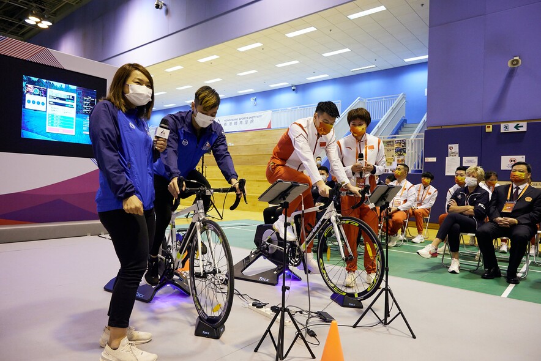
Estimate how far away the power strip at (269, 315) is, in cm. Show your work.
Edge pixels: (248, 303), (292, 324)
True size ≈ 35.1 cm
Size in pixels = √((292 - 248)² + (324 - 303)²) = 49 px
Focal length ≈ 350 px
Depth = focal length × true size / size in pixels = 350 × 35.1 / 49 = 250.7 cm
